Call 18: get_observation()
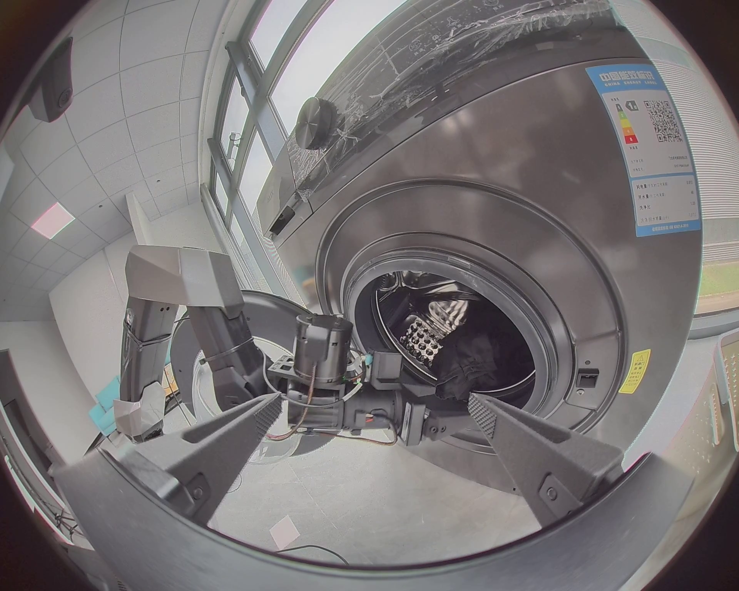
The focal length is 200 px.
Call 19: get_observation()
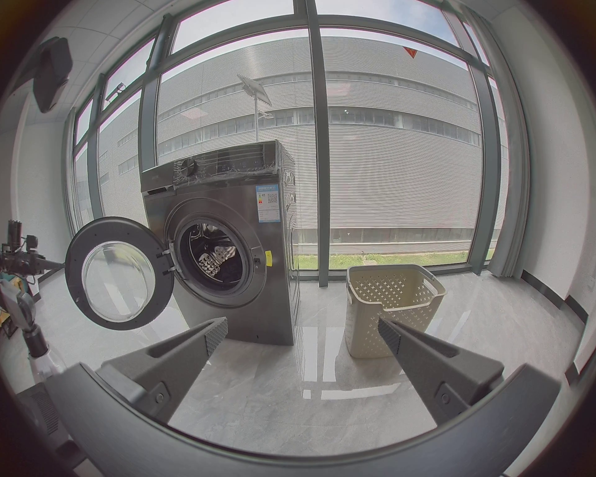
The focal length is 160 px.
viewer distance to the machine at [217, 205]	47.7 centimeters
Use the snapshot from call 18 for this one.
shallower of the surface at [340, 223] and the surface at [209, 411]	The surface at [340, 223]
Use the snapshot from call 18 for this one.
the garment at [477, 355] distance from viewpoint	36.1 centimeters
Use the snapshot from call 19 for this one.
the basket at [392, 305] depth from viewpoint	71.9 centimeters
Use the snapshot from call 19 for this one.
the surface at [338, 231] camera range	112.0 centimeters
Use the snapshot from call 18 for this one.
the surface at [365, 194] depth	19.1 centimeters
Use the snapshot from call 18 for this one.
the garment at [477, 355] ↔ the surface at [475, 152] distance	36.1 centimeters
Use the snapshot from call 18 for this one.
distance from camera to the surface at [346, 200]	21.0 centimeters
